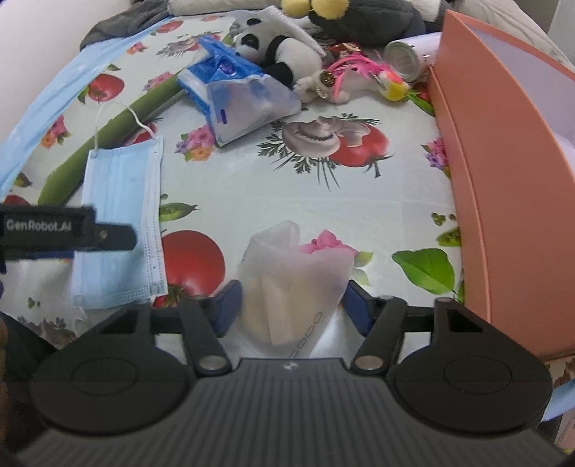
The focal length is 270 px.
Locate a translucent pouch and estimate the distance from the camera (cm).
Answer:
(291, 277), 15.0 cm

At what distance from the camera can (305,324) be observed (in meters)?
0.145

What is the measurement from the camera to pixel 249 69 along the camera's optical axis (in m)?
0.208

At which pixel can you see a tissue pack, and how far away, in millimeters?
(234, 97), 216 millimeters

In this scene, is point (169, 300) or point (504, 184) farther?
point (169, 300)

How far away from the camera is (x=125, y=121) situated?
0.257 metres

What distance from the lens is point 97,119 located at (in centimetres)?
29.0

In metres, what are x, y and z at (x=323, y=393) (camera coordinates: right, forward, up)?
(0.007, 0.051, -0.038)

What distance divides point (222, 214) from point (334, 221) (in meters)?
0.087

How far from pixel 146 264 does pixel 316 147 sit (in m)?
0.181

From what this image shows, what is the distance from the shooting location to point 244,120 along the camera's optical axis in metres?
0.231

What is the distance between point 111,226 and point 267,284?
0.100m

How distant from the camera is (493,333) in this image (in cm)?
6.1

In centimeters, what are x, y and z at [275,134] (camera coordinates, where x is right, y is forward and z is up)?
(-1.5, 25.1, 8.8)

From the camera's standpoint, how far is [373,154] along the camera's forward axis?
233mm

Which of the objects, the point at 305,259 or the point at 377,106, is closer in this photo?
the point at 305,259

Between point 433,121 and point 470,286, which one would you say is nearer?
point 470,286

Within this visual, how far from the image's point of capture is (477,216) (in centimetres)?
16.0

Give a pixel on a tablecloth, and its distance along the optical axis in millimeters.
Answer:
[377,201], 207 millimeters

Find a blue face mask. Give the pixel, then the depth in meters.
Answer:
(123, 185), 0.230 meters

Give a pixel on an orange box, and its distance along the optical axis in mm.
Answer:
(503, 180), 130 mm

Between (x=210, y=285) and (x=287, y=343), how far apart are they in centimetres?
7.0
